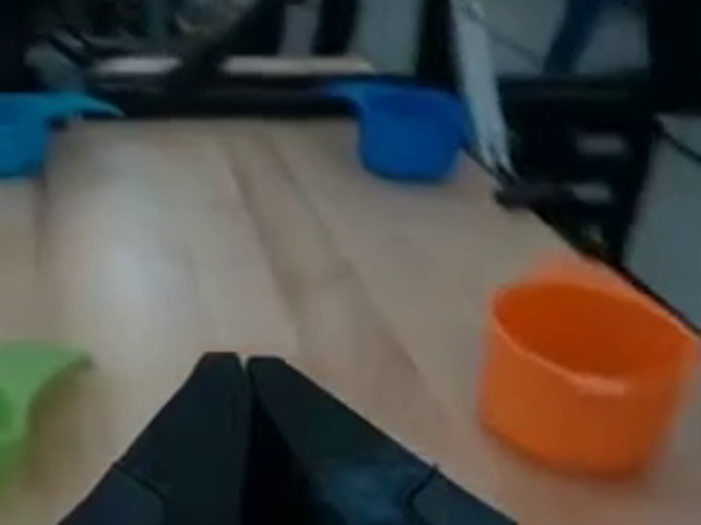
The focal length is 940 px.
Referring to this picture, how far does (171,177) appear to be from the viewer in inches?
25.76

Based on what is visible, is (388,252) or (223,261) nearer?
(223,261)

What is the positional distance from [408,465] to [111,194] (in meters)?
0.566

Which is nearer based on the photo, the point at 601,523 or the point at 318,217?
the point at 601,523

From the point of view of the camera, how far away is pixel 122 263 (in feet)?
1.740

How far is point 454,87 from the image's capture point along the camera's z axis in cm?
82.3

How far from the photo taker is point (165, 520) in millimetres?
65

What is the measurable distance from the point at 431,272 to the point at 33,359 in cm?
25.5

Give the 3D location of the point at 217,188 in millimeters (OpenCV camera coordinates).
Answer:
(-93, -51, 642)

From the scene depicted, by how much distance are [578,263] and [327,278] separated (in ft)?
0.528

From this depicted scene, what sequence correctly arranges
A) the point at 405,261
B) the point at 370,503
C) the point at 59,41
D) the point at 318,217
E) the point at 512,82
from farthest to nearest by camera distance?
the point at 512,82
the point at 59,41
the point at 318,217
the point at 405,261
the point at 370,503

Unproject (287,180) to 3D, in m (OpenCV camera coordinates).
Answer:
(-0.048, -0.059, 0.672)

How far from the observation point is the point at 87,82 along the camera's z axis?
29.53 inches

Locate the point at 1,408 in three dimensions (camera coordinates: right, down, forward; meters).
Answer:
(-0.141, 0.059, 0.360)

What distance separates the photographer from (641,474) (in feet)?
1.393

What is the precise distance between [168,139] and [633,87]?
435 millimetres

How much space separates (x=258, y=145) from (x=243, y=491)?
66.6 centimetres

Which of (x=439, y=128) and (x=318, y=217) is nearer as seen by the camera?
(x=318, y=217)

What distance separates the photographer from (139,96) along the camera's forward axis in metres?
0.752

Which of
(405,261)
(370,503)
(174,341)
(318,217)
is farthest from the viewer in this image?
(318,217)

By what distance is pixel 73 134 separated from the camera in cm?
71.1

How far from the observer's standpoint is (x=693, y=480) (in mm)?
426

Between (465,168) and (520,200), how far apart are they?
0.244 feet
